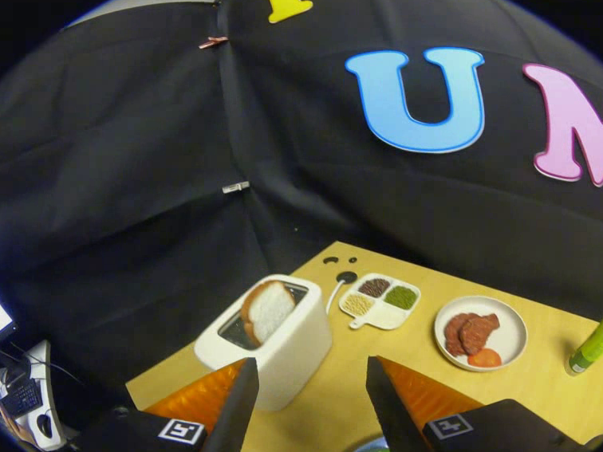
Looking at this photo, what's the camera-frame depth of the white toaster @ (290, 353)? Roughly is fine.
about 34 centimetres
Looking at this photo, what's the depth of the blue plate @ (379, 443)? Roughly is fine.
about 28 centimetres
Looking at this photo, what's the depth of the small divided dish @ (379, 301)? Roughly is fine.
about 55 centimetres
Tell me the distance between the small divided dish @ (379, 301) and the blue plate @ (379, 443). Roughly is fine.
about 34 centimetres
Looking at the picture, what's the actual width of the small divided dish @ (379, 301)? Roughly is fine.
about 18 centimetres
